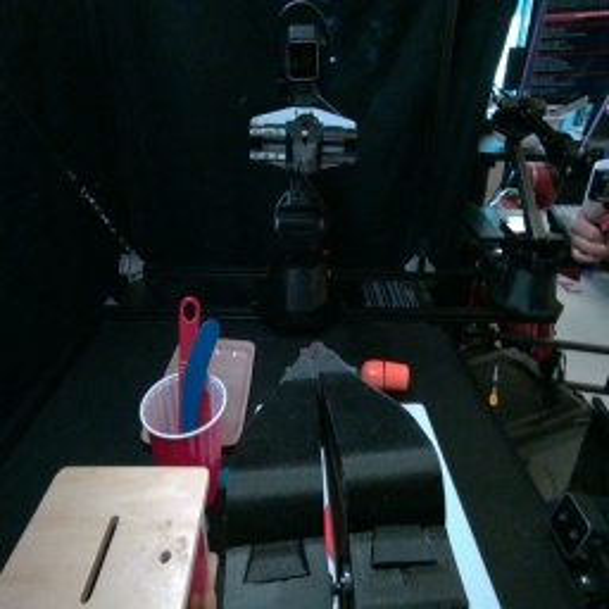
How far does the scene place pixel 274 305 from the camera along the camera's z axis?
64.8cm

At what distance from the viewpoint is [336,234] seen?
785 mm

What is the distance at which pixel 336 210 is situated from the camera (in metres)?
0.769

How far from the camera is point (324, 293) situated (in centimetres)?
64.3

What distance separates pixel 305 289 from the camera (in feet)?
2.027

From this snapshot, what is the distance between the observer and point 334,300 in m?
0.677

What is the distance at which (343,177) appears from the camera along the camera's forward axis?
0.747 metres

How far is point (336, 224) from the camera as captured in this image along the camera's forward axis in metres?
0.778
